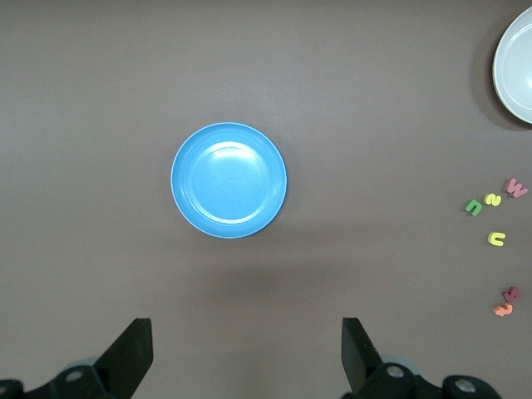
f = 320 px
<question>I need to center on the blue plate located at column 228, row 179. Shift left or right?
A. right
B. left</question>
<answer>B</answer>
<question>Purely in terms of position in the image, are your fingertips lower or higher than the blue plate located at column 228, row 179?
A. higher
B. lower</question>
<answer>B</answer>
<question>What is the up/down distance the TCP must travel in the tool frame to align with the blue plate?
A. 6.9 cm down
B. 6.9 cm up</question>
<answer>B</answer>
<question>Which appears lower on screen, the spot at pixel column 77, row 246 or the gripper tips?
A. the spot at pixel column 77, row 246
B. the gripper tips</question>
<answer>B</answer>
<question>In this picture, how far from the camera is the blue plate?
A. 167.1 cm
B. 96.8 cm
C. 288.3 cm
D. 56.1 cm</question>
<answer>D</answer>
